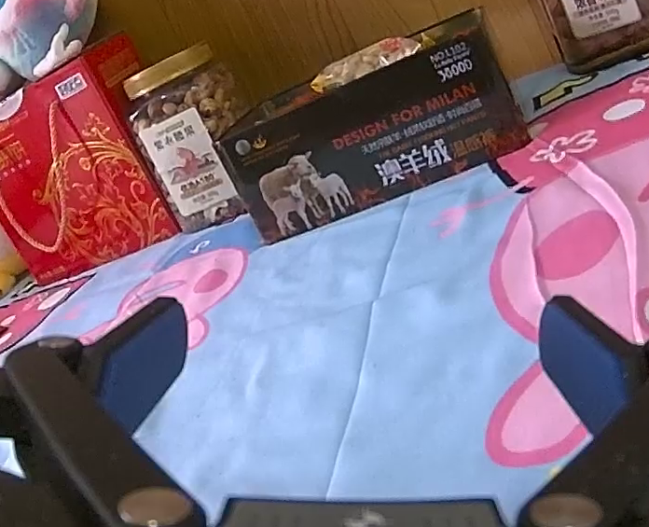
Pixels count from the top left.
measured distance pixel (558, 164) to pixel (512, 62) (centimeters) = 28.6
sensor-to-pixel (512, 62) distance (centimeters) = 61.5
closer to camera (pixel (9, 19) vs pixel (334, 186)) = pixel (334, 186)
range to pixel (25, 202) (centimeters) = 65.9
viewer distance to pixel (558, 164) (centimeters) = 36.6
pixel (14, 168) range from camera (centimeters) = 64.3
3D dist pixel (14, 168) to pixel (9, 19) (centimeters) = 14.8
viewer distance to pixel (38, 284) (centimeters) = 71.6
